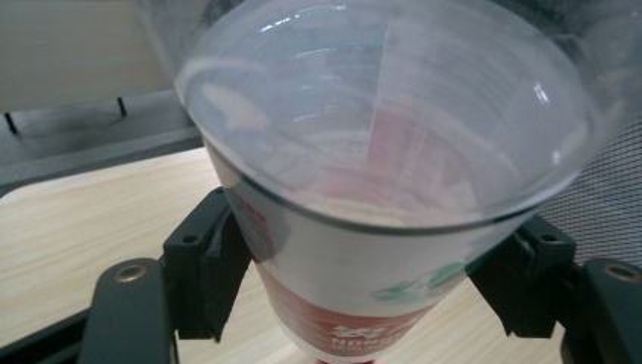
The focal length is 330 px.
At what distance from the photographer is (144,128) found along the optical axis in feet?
5.05

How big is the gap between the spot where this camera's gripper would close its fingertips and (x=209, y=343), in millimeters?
151

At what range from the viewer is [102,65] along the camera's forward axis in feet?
3.85

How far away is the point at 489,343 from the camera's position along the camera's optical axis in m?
0.22

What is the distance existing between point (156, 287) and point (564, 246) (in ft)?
0.27

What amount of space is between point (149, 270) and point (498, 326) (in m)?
0.25

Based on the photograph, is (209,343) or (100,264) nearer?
(209,343)

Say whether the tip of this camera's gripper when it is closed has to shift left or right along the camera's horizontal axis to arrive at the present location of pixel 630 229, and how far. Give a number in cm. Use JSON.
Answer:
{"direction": "right", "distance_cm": 19.4}

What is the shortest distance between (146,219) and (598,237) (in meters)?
0.35

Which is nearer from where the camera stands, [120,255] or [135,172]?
[120,255]

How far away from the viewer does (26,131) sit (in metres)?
1.42

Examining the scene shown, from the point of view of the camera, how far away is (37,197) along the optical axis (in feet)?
0.91

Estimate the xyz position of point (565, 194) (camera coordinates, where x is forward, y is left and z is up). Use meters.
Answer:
(0.244, -0.185, -0.010)

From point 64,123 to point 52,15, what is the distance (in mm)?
618

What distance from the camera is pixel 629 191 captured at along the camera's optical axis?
0.687 feet

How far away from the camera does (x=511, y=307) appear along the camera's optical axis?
7.7cm

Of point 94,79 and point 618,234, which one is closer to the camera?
point 618,234

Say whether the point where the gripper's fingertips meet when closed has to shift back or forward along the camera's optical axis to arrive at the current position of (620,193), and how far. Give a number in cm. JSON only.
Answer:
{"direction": "forward", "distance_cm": 10.1}

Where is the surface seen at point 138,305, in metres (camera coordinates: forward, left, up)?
(0.056, 0.031, -0.022)

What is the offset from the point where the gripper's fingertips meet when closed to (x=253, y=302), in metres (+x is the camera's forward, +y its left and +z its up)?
(0.113, 0.056, -0.077)

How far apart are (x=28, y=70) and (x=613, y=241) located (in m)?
1.52

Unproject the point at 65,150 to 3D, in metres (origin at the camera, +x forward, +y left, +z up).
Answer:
(1.347, 1.052, 0.126)

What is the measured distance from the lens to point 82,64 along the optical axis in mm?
1145

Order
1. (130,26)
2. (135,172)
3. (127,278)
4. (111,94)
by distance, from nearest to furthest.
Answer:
(127,278), (135,172), (130,26), (111,94)

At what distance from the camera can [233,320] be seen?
8.43 inches

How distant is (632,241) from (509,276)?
0.21m

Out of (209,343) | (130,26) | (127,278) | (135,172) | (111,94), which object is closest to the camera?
(127,278)
